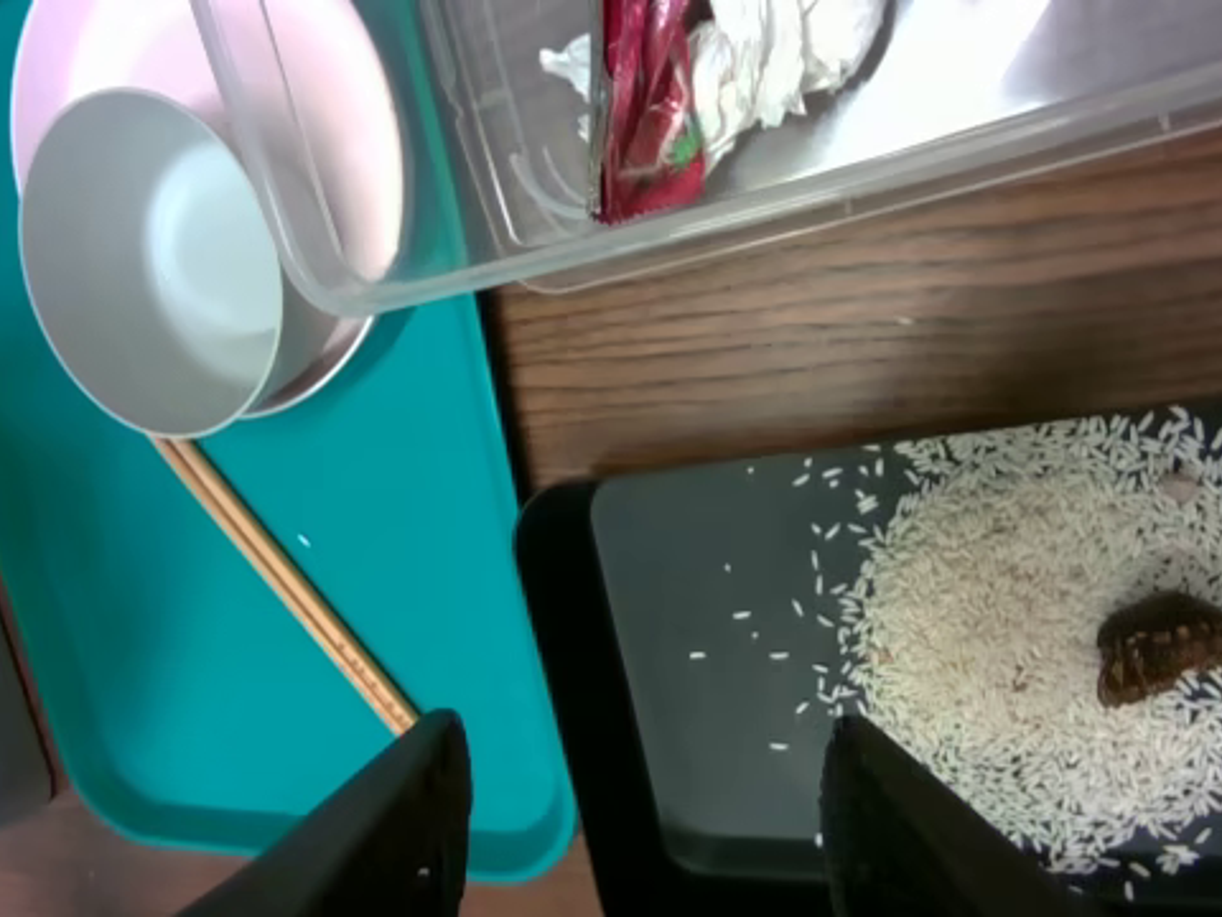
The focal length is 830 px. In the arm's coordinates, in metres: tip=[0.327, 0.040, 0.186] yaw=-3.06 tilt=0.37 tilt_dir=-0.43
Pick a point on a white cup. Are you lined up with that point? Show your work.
White cup: at (182, 332)
Spot straight below the gripper: (832, 420)
Gap right in the image ≈ -0.268 m
Gap up in the image ≈ 0.019 m
Image right, in the arm's axes = (cos(yaw), sin(yaw)) = (cos(-3.06), sin(-3.06)) = (-0.997, -0.082)
Image up, in the arm's axes = (-sin(yaw), cos(yaw)) = (0.082, -0.997)
Move = gap right * image right + gap up * image up = -0.268 * (-0.997, -0.082) + 0.019 * (0.082, -0.997) = (0.269, 0.003) m
Target = tip + move = (0.327, 0.040) + (0.269, 0.003) = (0.596, 0.043) m
Distance to move = sqrt(0.269^2 + 0.003^2) = 0.269 m
Lined up (within 0.02 m)? 0.269 >= 0.02, so no
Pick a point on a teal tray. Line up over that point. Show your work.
Teal tray: at (217, 727)
Spot straight below the gripper: (832, 420)
Gap right in the image ≈ -0.292 m
Gap up in the image ≈ -0.180 m
Image right, in the arm's axes = (cos(yaw), sin(yaw)) = (cos(-3.06), sin(-3.06)) = (-0.997, -0.082)
Image up, in the arm's axes = (-sin(yaw), cos(yaw)) = (0.082, -0.997)
Move = gap right * image right + gap up * image up = -0.292 * (-0.997, -0.082) + (-0.180) * (0.082, -0.997) = (0.276, 0.203) m
Target = tip + move = (0.327, 0.040) + (0.276, 0.203) = (0.603, 0.243) m
Distance to move = sqrt(0.276^2 + 0.203^2) = 0.343 m
Lined up before the move (within 0.02 m)? 0.343 >= 0.02, so no
